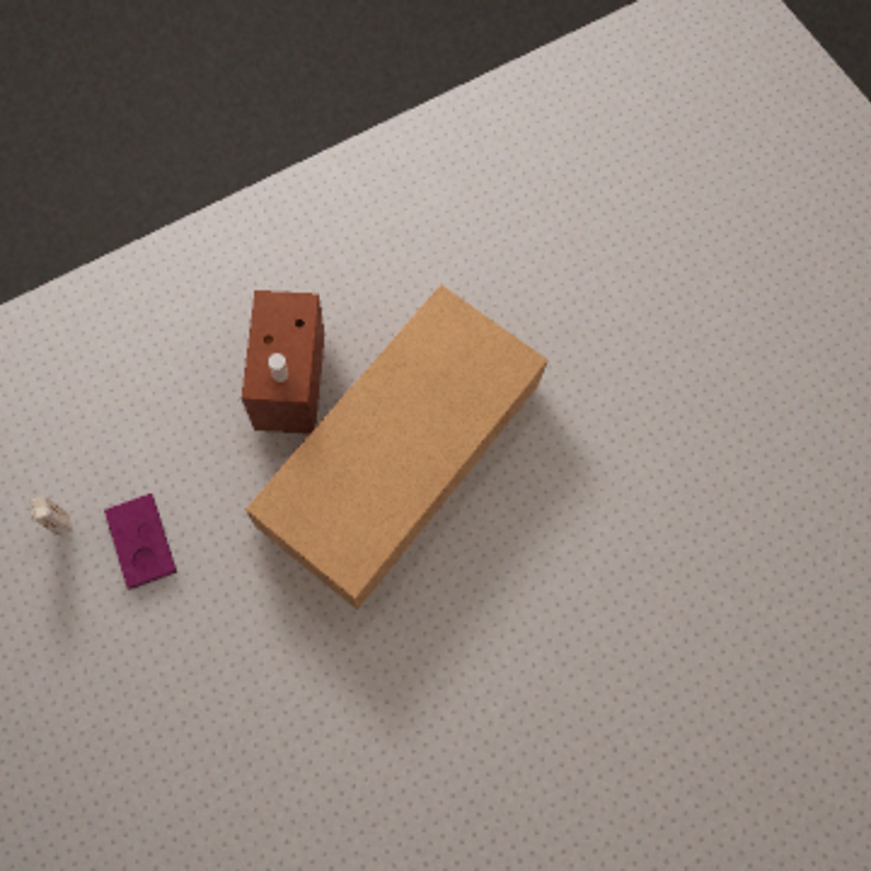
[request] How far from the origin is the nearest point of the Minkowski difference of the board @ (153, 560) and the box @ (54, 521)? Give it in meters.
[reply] 0.028
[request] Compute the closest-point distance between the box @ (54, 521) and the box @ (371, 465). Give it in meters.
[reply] 0.142
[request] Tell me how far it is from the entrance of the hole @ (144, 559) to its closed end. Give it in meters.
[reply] 0.004
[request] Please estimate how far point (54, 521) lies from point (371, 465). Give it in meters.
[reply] 0.239
